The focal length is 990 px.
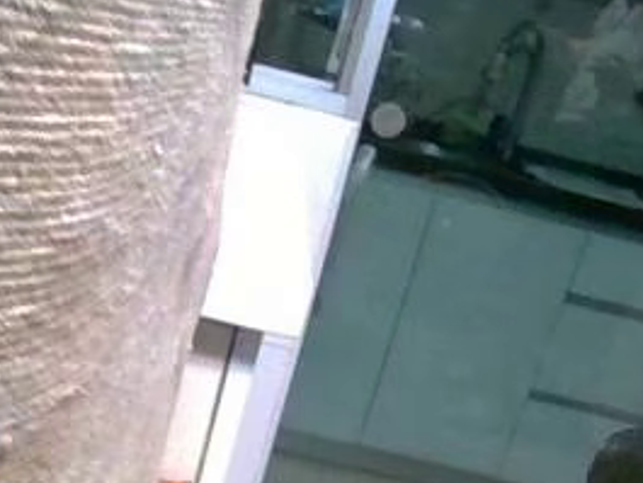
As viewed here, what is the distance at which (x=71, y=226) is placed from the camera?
0.115m

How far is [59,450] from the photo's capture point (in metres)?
0.128

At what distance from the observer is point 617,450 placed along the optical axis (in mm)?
99

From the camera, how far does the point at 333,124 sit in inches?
41.80

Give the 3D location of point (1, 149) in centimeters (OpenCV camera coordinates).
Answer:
(-3.3, -1.0, 10.3)

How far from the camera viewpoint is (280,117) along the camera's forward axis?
1057mm

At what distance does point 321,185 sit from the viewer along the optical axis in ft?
3.507

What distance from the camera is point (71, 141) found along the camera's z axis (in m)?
0.111

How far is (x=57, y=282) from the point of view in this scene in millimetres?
116

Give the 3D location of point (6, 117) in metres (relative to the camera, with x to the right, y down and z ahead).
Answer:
(-0.032, -0.013, 0.102)

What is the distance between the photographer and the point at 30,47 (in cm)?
10.2
